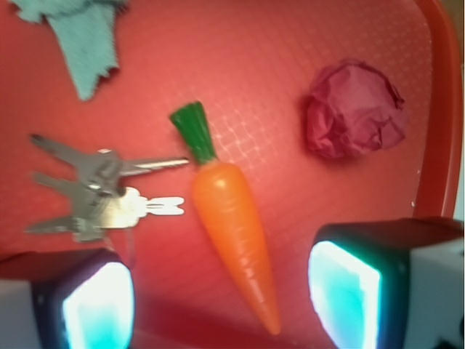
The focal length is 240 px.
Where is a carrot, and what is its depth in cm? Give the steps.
Pixel: (234, 229)
Edges: (185, 105), (276, 333)
Size in pixels = √((276 - 185)² + (333 - 105)²) = 245 px
Real size ≈ 12.1 cm
Distance = focal length × real size / size in pixels = 240 × 12.1 / 245 = 11.9 cm
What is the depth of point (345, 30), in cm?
14.7
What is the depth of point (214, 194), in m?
0.112
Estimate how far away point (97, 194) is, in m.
0.129
